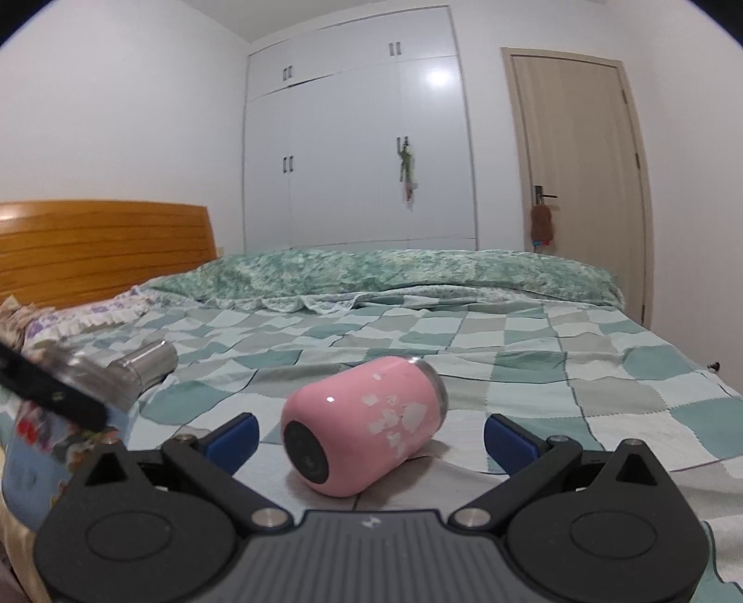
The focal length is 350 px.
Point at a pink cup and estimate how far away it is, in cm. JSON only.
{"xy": [367, 427], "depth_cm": 20.6}
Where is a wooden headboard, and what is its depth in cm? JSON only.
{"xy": [93, 251], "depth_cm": 123.6}
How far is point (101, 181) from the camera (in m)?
1.289
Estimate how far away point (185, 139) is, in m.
1.828
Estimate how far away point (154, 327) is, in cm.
88.3
